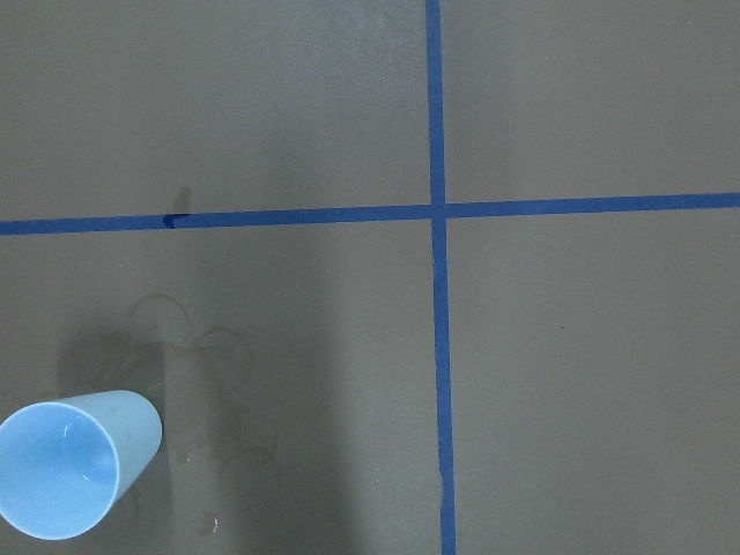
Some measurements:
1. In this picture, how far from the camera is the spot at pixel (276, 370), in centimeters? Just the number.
37.4
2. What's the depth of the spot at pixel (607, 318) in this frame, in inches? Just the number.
14.5
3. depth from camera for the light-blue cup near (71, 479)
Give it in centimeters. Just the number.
34.8
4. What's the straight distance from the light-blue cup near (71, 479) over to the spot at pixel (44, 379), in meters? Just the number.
0.077
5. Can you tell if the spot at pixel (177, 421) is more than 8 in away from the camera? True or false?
true
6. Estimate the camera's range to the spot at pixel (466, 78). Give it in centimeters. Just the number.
36.9
